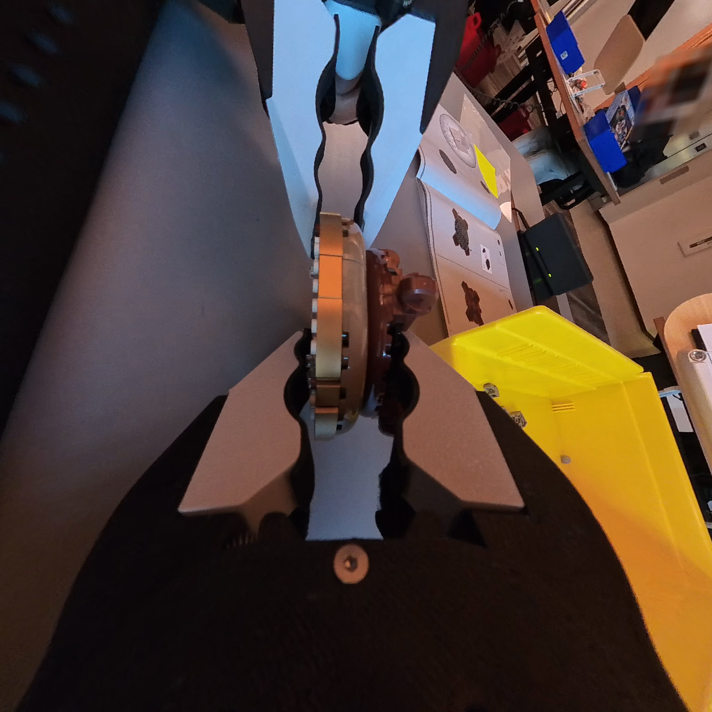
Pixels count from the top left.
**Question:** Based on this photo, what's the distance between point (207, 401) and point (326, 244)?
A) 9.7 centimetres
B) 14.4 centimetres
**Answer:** A)

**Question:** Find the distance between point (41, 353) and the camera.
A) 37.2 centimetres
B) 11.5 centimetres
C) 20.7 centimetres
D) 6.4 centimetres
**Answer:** B)

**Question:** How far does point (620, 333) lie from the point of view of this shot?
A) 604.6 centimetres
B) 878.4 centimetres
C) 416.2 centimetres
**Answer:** C)

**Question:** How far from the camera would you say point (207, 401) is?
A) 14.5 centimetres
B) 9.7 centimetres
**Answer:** A)

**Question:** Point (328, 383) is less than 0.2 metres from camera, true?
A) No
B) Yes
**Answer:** B)

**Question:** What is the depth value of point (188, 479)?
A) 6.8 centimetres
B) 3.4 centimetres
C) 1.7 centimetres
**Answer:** A)

